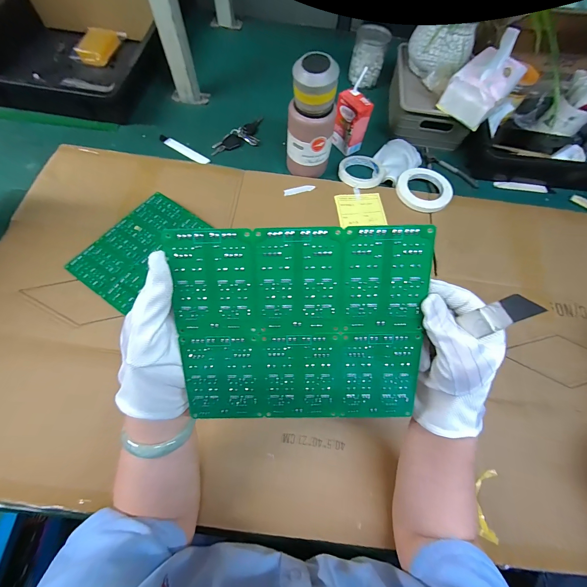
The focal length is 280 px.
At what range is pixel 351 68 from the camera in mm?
721

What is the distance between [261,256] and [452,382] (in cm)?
18.6

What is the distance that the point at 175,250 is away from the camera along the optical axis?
219 mm

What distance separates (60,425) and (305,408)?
1.742 ft

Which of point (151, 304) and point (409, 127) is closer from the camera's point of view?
point (151, 304)

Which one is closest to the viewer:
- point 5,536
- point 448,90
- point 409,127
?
point 5,536

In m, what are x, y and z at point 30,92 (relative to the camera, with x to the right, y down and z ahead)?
(-0.562, -0.431, 0.598)

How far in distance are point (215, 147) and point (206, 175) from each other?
0.093 meters

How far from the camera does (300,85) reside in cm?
45.0

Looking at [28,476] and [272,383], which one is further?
[28,476]

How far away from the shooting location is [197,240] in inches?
8.56

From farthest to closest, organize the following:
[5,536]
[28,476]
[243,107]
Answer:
[243,107] > [28,476] > [5,536]

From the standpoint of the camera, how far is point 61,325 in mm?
529

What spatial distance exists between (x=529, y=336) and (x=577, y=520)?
0.981 feet

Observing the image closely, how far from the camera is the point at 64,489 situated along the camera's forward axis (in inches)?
19.82

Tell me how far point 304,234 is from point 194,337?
0.129 meters

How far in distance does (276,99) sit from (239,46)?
9.09 inches

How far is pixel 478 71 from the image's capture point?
0.512 m

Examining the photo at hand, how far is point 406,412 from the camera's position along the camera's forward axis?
0.263 metres

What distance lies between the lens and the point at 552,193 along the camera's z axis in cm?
62.7

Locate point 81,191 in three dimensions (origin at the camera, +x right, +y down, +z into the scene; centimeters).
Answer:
(-41.8, -20.2, 55.1)

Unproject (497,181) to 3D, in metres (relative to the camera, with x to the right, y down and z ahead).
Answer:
(0.454, -0.250, 0.623)

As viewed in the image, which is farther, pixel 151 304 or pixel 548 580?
pixel 548 580
